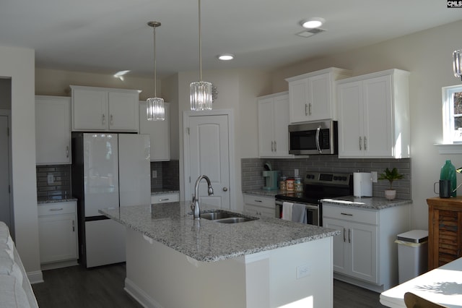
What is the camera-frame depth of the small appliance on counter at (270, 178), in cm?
544.9
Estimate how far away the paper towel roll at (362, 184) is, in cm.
421.1
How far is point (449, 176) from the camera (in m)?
3.467
